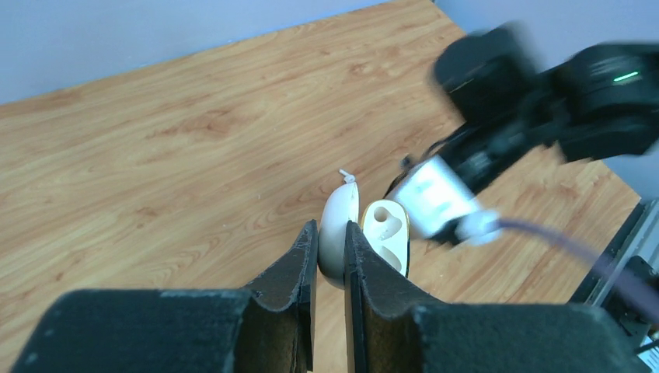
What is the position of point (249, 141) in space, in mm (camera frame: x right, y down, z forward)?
(-134, -75, 527)

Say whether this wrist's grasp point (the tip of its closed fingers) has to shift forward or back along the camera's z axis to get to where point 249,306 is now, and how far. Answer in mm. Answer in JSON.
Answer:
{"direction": "back", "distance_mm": 111}

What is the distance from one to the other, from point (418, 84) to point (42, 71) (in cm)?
62.5

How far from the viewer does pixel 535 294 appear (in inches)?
20.61

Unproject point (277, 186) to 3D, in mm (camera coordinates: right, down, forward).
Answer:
(-87, -5, 502)

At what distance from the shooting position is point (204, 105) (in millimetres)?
536

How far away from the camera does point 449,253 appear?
523mm

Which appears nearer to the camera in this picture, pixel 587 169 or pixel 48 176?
pixel 48 176

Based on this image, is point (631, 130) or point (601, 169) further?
point (601, 169)

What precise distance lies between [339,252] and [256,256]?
13.05 inches

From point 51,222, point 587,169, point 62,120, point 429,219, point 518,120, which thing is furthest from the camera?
point 587,169

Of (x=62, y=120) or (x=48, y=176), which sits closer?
(x=48, y=176)

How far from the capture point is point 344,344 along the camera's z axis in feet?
1.38

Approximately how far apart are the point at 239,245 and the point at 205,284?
63 millimetres

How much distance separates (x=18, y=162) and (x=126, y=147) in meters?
0.12

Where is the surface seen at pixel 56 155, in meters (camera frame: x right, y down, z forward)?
(-0.370, -0.045, 0.440)

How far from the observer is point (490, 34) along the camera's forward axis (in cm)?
24.9

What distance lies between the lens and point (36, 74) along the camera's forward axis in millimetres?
452

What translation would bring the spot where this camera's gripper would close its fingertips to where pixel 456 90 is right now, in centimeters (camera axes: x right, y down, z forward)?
(9.4, -9.3, 10.7)

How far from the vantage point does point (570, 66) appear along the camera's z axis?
0.26 meters

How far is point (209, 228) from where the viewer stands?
1.466 feet

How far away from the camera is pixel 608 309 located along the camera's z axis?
0.55 metres

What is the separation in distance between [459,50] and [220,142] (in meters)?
0.37

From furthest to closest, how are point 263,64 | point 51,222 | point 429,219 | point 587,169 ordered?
1. point 587,169
2. point 263,64
3. point 51,222
4. point 429,219

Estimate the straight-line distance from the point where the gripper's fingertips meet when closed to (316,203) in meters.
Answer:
0.36

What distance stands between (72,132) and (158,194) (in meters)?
0.15

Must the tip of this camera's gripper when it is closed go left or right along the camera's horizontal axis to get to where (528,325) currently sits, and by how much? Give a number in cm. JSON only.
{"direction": "right", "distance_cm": 2.0}
